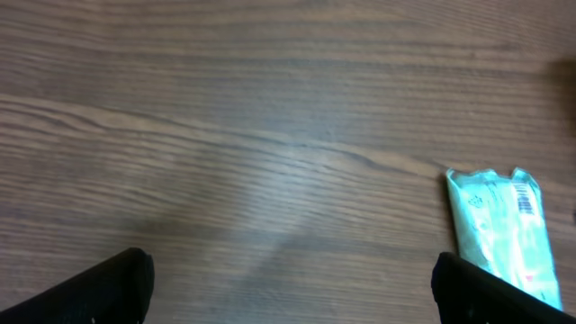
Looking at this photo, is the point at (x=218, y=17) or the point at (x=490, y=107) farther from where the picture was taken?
point at (x=490, y=107)
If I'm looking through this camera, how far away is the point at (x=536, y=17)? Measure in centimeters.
27.9
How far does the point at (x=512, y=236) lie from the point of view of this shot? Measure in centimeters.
21.8
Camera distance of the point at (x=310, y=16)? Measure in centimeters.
23.6
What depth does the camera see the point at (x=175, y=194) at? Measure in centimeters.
20.1
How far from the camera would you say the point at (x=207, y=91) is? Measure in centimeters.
21.4
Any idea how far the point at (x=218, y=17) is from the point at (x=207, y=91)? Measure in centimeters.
5.9
